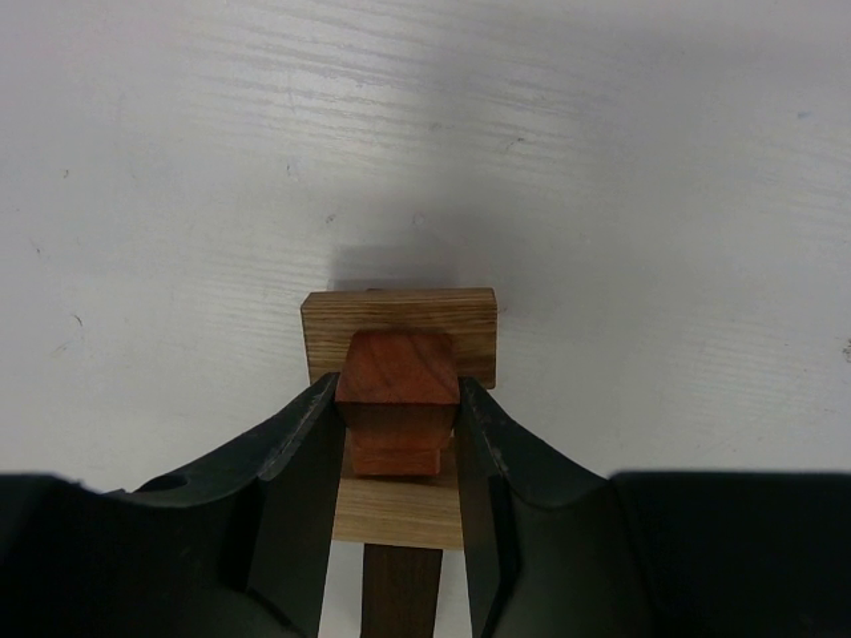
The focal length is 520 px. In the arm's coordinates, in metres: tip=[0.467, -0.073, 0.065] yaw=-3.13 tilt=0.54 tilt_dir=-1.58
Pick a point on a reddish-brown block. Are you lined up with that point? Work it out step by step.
Reddish-brown block: at (395, 370)
Where the gripper would land: (401, 386)
Offset right in the picture ≈ -0.001 m
Offset up in the picture ≈ 0.009 m
Picture right, in the arm's axes = (cos(yaw), sin(yaw)) = (cos(-3.13), sin(-3.13)) = (-1.000, -0.012)
Picture up, in the arm's axes = (-sin(yaw), cos(yaw)) = (0.012, -1.000)
Move = offset right · picture right + offset up · picture up = -0.001 · (-1.000, -0.012) + 0.009 · (0.012, -1.000) = (0.001, -0.009) m
New position = tip + move = (0.467, -0.073) + (0.001, -0.009) = (0.468, -0.082) m
Distance to move = √(0.001² + (-0.009)²) = 0.009 m
Lined up (within 0.02 m)? 0.009 < 0.02, so yes
